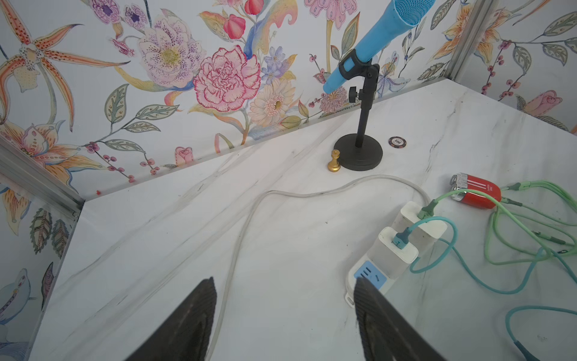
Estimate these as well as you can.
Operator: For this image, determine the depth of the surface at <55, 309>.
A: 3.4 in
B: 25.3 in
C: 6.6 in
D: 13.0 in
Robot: D
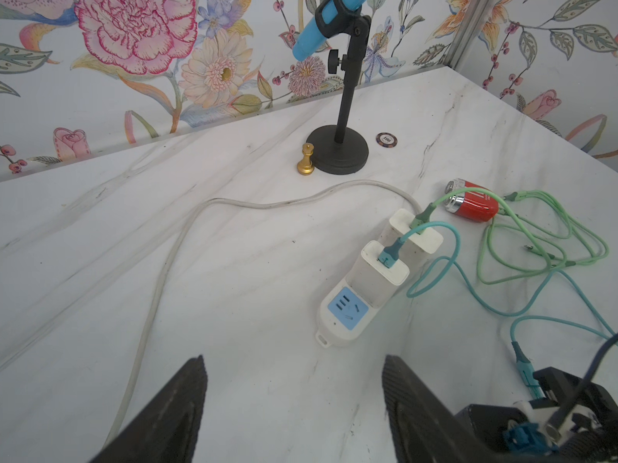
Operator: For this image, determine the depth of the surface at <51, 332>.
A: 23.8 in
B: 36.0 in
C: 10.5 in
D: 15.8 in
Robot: C
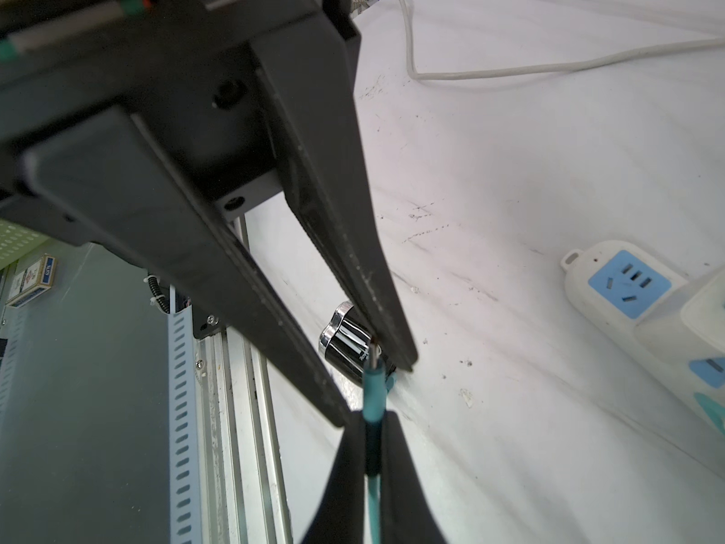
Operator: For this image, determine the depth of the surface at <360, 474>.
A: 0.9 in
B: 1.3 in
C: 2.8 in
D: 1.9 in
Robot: C
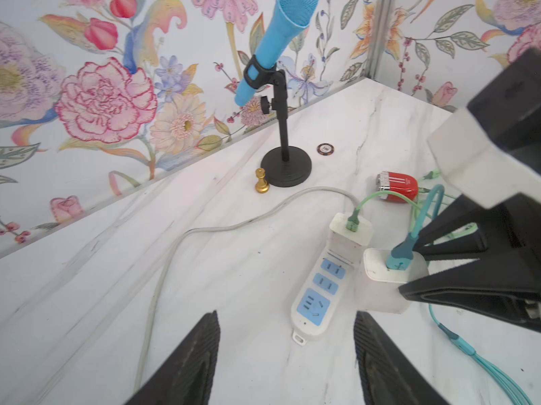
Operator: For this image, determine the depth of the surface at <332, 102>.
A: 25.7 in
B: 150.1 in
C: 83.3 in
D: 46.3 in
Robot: A
